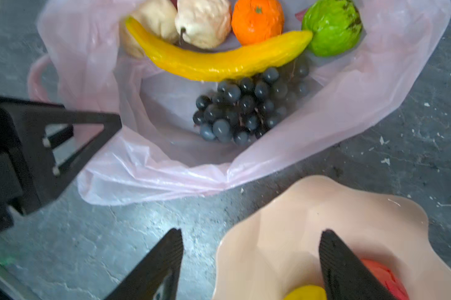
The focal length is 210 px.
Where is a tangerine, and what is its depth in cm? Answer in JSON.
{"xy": [257, 16], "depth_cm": 24.2}
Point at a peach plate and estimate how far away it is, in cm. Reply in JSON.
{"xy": [370, 223], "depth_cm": 22.6}
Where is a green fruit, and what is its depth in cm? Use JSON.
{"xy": [332, 24], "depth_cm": 22.3}
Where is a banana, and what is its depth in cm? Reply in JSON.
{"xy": [219, 59], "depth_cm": 25.2}
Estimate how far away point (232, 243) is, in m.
0.193
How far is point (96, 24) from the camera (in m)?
0.195
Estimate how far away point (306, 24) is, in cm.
24.7
